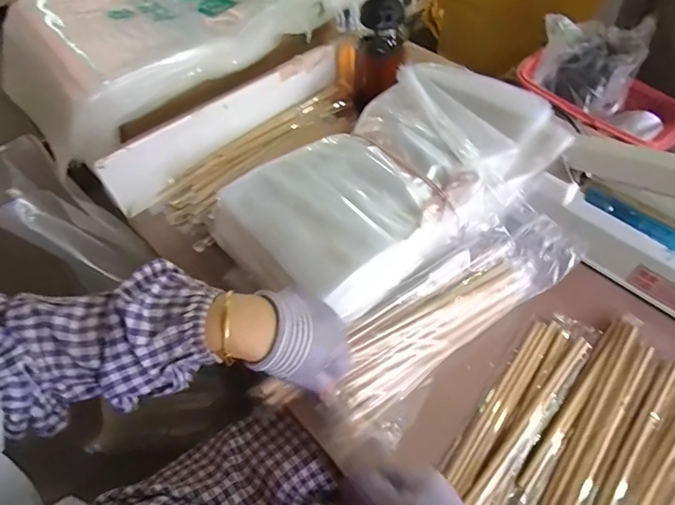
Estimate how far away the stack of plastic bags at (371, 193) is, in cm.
52.1
